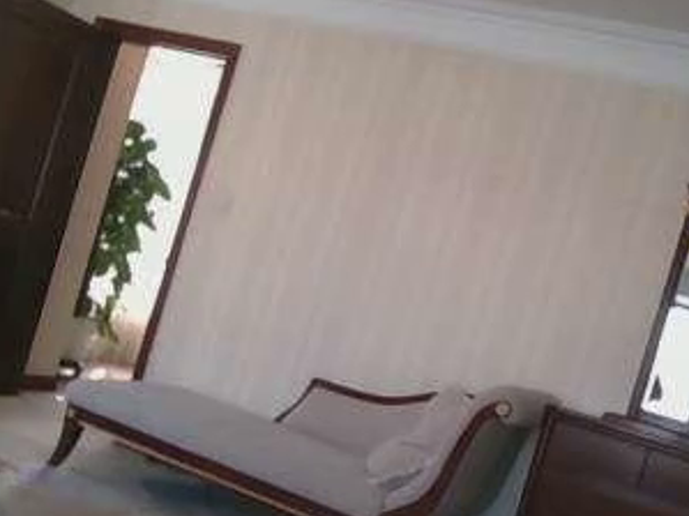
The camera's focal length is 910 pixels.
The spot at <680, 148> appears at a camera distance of 3.68 meters.
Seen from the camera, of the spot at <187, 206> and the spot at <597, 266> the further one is the spot at <187, 206>.
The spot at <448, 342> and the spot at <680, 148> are 1.28 meters apart.
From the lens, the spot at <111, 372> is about 5.10 meters away.
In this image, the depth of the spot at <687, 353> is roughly 3.48 meters.
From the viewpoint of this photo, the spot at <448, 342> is 3.96 meters away.
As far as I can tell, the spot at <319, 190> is 4.36 meters from the camera.
